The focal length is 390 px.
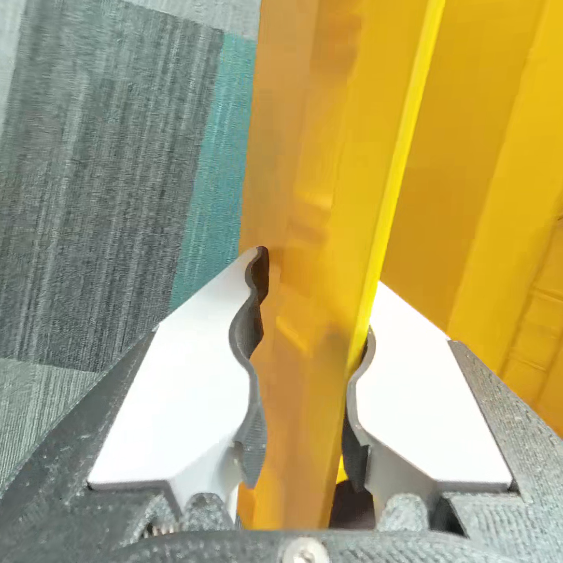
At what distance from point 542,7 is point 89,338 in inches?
41.99

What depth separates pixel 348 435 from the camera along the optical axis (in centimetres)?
7.2

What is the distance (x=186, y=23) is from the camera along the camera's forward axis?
3.366 feet

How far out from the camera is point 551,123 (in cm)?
21.9

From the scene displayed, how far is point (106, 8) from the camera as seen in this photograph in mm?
1016

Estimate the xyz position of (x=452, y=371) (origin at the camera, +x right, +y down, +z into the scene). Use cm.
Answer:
(3.8, 2.0, 8.1)

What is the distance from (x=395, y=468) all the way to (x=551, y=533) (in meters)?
0.024

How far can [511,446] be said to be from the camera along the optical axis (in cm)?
6.5

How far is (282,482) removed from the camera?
0.421 feet

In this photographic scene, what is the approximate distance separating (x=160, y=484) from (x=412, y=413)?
0.047 metres

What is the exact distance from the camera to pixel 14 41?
100.5 cm

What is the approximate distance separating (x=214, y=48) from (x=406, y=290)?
1014 millimetres

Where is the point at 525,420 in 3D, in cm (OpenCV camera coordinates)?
(4.7, 2.7, 6.9)

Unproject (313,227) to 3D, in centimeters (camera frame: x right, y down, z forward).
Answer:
(1.0, -1.4, 10.6)

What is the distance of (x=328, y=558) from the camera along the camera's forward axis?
49 millimetres

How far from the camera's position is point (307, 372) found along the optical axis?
0.363ft

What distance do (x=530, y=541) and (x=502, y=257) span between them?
23.7cm
